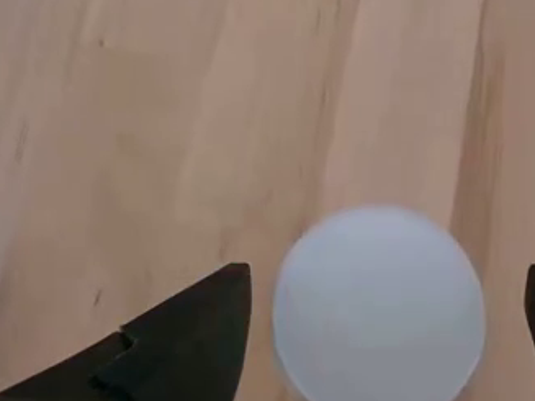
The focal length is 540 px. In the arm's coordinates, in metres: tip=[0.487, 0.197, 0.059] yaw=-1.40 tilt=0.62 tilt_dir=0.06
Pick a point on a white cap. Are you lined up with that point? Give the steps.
White cap: at (378, 319)
Where the gripper would land if it went straight down: (398, 285)
Gap right in the image ≈ -0.004 m
Gap up in the image ≈ -0.007 m
Image right, in the arm's axes = (cos(yaw), sin(yaw)) = (cos(-1.40), sin(-1.40)) = (0.170, -0.985)
Image up, in the arm's axes = (-sin(yaw), cos(yaw)) = (0.985, 0.170)
Move = gap right * image right + gap up * image up = -0.004 * (0.170, -0.985) + (-0.007) * (0.985, 0.170) = (-0.008, 0.003) m
Goal = tip + move = (0.487, 0.197) + (-0.008, 0.003) = (0.479, 0.200) m
Distance to move = sqrt((-0.008)^2 + 0.003^2) = 0.009 m
Lined up (within 0.02 m)? 0.009 < 0.02, so yes
